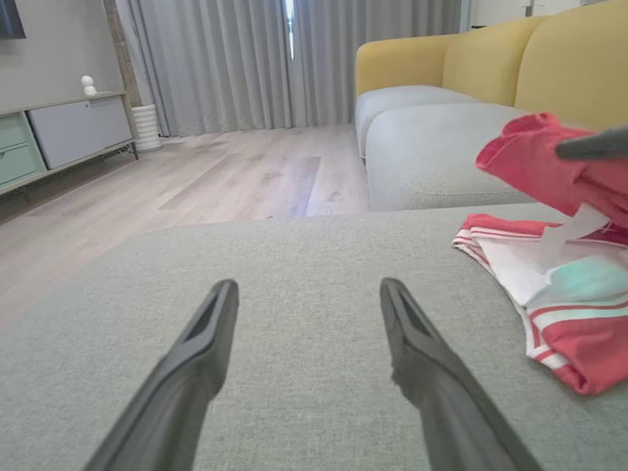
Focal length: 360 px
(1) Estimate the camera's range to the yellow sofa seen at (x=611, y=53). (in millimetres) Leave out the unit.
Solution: 939
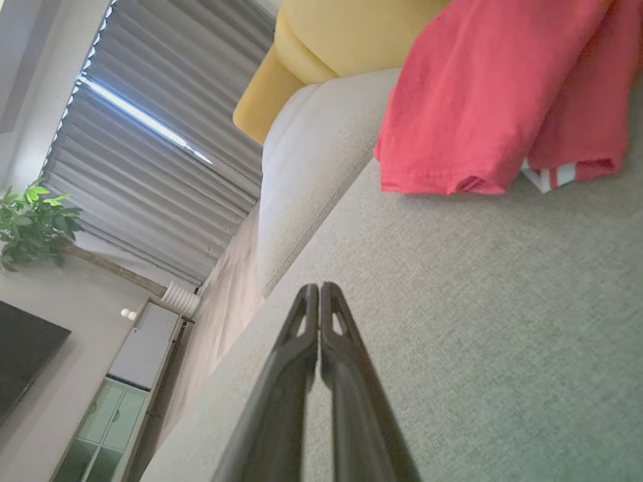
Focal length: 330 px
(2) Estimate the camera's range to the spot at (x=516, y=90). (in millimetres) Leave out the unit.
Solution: 160
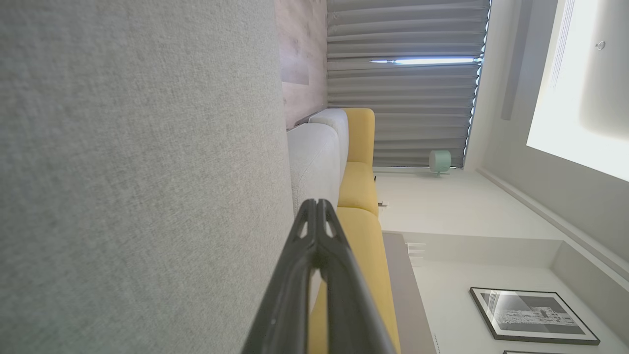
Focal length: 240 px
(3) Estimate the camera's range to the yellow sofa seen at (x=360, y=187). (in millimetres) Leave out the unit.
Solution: 2069
